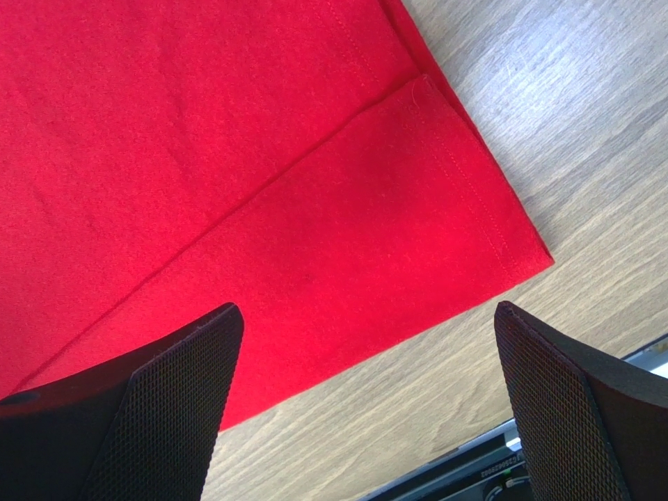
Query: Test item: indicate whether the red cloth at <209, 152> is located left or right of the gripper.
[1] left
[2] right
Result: [1]
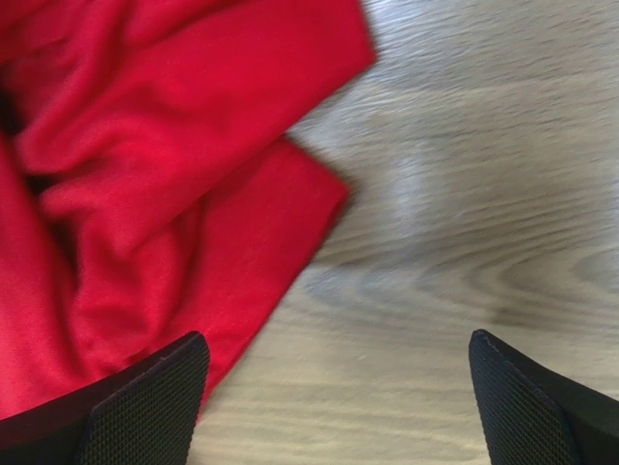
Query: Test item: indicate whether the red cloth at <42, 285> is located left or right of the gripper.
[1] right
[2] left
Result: [2]
